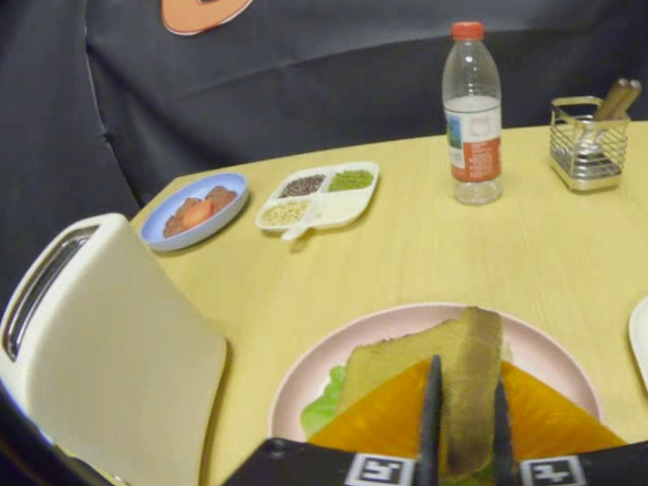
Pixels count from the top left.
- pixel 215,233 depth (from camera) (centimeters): 52
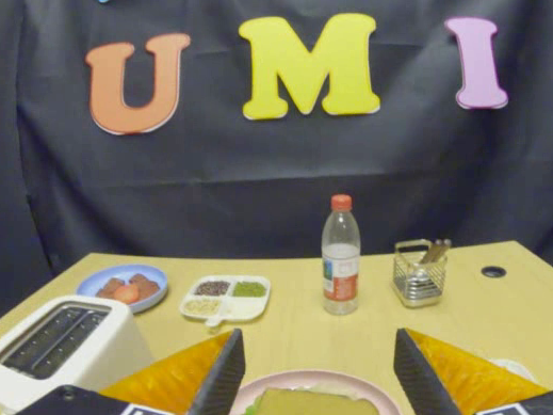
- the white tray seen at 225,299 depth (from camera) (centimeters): 63
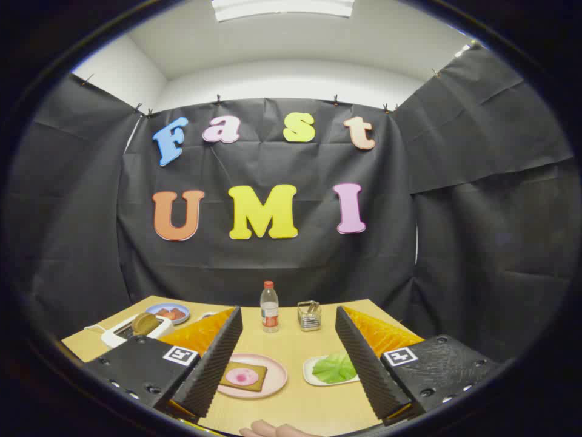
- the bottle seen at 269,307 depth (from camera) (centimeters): 58
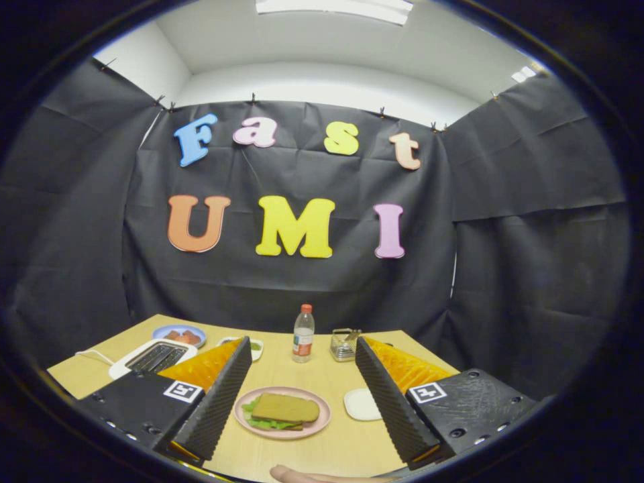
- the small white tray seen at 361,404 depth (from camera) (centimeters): 36
